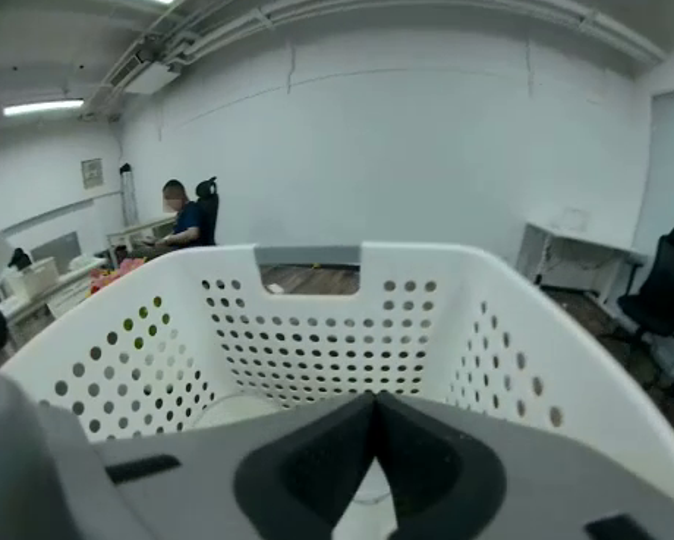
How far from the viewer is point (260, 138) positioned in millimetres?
2446

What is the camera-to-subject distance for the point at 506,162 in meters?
1.57

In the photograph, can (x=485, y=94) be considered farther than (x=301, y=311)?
Yes

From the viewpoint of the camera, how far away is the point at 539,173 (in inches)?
57.36

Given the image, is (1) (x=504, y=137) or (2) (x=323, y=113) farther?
(2) (x=323, y=113)

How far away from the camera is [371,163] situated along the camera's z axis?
2100 millimetres

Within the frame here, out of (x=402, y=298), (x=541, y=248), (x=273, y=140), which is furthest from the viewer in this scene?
(x=273, y=140)

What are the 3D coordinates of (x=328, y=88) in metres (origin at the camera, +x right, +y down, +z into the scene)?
(-0.150, -1.878, 1.979)

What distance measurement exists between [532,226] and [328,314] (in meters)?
2.46

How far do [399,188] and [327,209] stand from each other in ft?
2.68

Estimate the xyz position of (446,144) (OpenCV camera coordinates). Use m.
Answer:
(0.976, -1.201, 1.763)

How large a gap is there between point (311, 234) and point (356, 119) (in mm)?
1339

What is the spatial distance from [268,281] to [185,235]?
1043 millimetres

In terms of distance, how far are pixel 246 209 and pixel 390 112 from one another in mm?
2070

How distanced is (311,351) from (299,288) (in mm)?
2132

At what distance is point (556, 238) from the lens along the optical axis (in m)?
1.46

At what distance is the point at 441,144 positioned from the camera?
5.831 feet

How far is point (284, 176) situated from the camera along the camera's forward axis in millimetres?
2499

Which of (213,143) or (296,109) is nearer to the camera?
(296,109)

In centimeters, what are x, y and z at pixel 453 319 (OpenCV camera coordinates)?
(8.5, 3.6, 14.4)

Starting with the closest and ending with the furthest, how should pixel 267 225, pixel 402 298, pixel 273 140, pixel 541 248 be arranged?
pixel 402 298 → pixel 541 248 → pixel 273 140 → pixel 267 225

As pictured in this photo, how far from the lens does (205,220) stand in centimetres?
180.6

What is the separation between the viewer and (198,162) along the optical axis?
290.2cm
